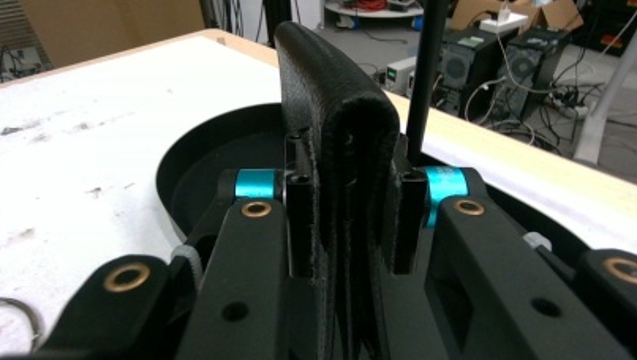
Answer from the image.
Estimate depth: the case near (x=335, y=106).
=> 8.5 centimeters
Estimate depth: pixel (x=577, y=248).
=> 17.7 centimeters
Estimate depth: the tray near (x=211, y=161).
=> 28.6 centimeters
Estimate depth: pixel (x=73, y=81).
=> 43.4 centimeters
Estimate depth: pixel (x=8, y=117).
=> 36.4 centimeters
